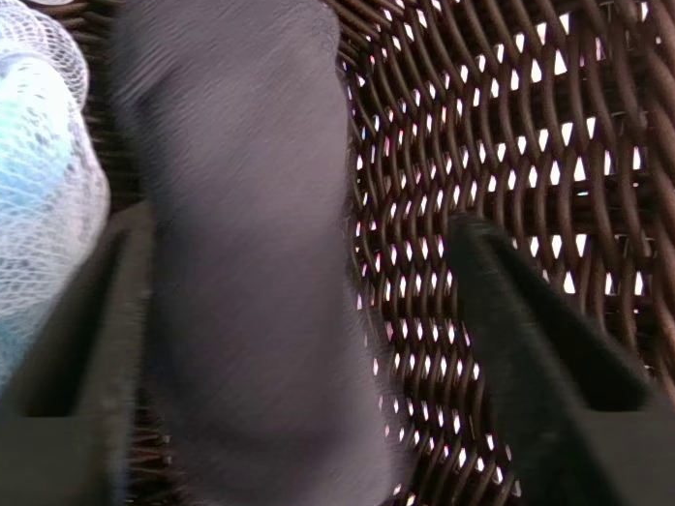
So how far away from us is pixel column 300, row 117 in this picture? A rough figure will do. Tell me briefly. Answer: The depth of pixel column 300, row 117 is 14 centimeters.
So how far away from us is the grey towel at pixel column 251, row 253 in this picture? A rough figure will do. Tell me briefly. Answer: The depth of the grey towel at pixel column 251, row 253 is 13 centimeters.
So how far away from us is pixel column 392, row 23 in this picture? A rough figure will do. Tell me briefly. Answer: The depth of pixel column 392, row 23 is 18 centimeters.
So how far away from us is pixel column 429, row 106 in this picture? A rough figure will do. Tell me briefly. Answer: The depth of pixel column 429, row 106 is 17 centimeters.
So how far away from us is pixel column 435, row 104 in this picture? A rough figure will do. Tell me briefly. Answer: The depth of pixel column 435, row 104 is 17 centimeters.
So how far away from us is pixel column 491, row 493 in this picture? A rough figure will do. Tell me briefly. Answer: The depth of pixel column 491, row 493 is 15 centimeters.
